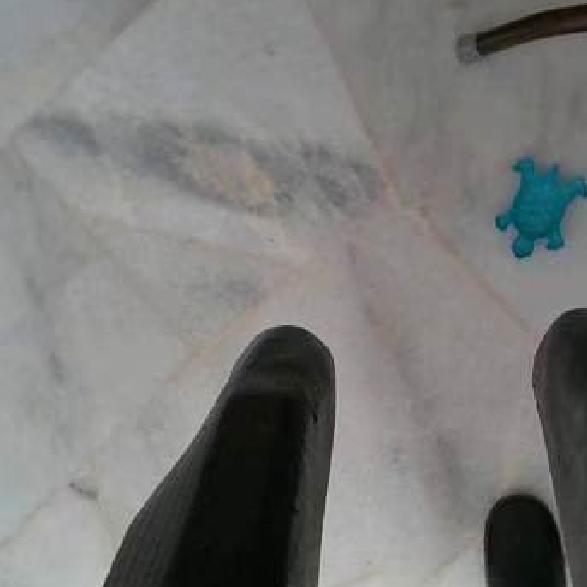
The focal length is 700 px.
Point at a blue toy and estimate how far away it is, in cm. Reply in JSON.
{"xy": [545, 194], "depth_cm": 65.8}
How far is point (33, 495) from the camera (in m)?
0.703
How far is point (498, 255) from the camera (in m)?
0.662
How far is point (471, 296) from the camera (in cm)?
66.2
